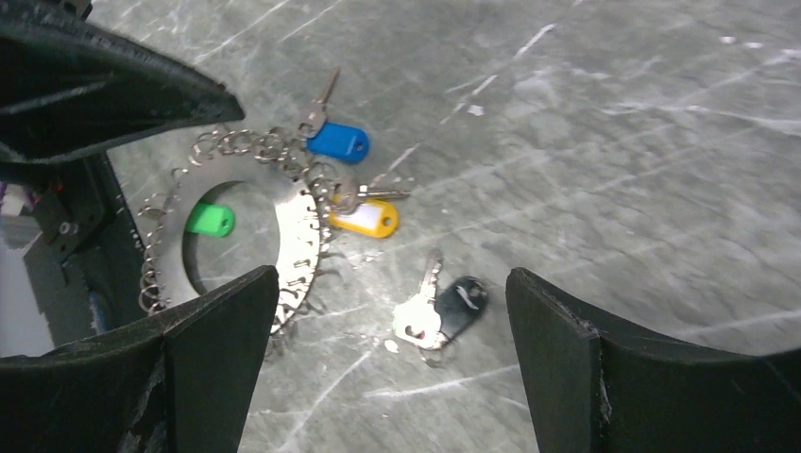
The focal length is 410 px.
If this image were mirrored top-to-bottom, would the blue key at pixel [340, 142] then be to the left or right of the green key at pixel [213, 217]?

Right

Horizontally speaking, is the yellow key at pixel [371, 221] between the green key at pixel [213, 217] and the left edge of the image?

No

If the picture were mirrored top-to-bottom, would the yellow key at pixel [371, 221] then sit nearer the bottom edge than the blue key at pixel [340, 142]?

No

